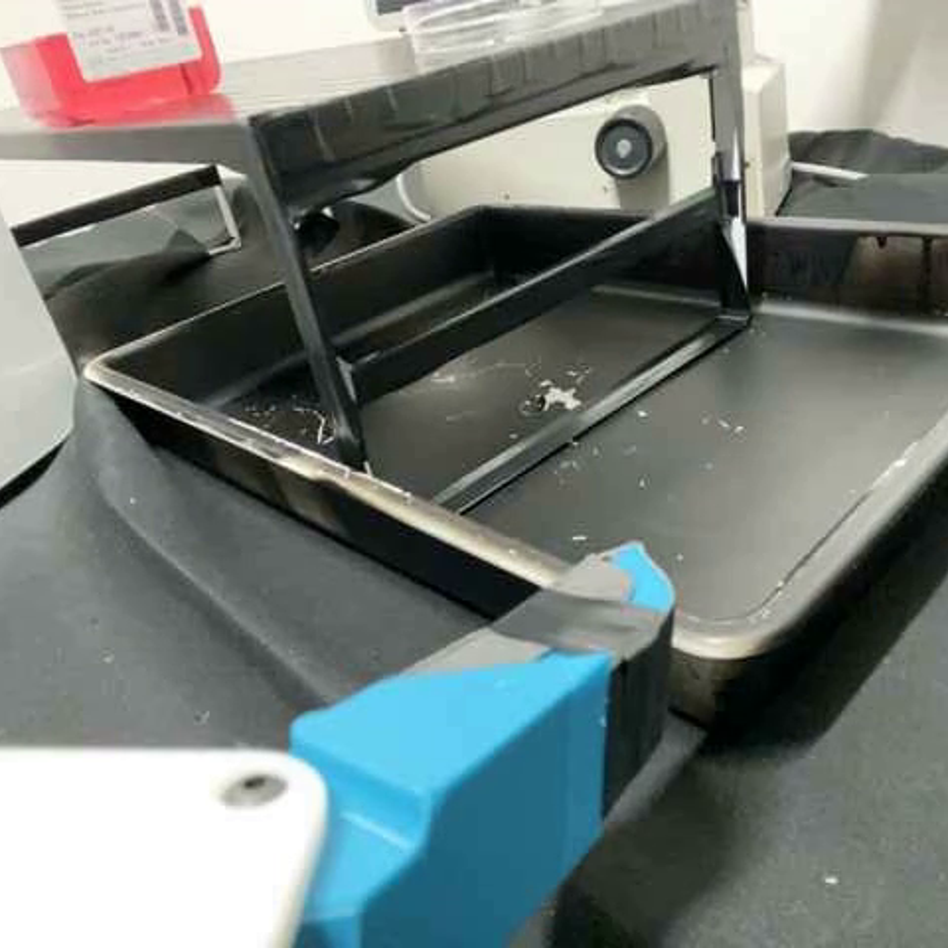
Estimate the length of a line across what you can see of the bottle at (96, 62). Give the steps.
True size ≈ 8.8 cm
Edge pixels: (4, 62), (218, 62)
Apparent size = 218 − 4 = 214 px
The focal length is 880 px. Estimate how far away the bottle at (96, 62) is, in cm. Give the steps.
Depth = focal length × true size ÷ apparent size = 880 × 8.8 ÷ 214 = 36.2 cm
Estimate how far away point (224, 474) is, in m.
0.385
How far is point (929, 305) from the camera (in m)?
0.406
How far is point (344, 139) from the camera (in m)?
0.265
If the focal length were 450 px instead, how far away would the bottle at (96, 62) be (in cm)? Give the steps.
Depth = focal length × true size ÷ apparent size = 450 × 8.8 ÷ 214 = 18.5 cm
